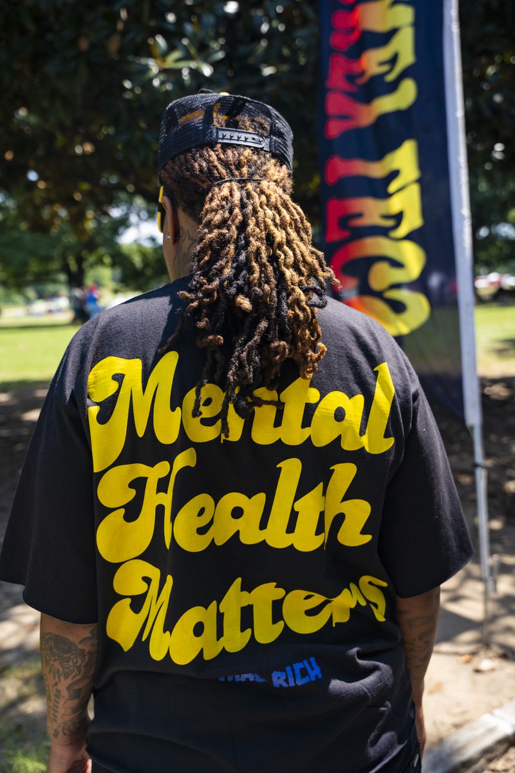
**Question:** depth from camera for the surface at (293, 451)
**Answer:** 127 cm

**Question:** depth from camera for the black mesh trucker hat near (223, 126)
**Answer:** 132 cm

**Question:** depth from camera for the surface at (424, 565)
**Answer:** 136 cm

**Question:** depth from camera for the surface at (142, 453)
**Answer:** 127 cm

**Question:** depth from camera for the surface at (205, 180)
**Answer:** 131 cm

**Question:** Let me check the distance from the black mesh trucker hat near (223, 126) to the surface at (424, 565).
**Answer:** 64 cm

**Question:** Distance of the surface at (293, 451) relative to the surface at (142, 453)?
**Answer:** 19 cm

